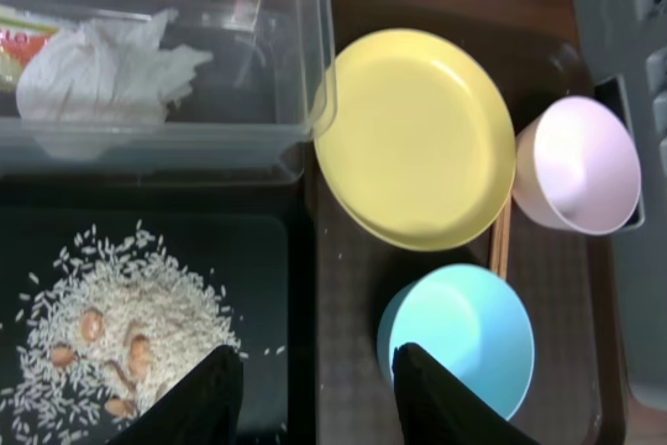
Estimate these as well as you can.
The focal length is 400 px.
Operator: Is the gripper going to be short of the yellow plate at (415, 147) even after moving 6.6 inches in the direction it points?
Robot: Yes.
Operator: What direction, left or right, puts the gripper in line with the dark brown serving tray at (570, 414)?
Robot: Looks like right.
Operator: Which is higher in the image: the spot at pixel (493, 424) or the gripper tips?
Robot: In the image, the gripper tips appear higher than the spot at pixel (493, 424).
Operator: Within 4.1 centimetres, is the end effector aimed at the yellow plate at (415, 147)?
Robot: No.
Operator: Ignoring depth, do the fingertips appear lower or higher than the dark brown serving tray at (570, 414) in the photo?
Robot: In the photo, the fingertips appear higher than the dark brown serving tray at (570, 414).
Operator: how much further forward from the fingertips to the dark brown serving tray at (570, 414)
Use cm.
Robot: It's 17.3 centimetres.
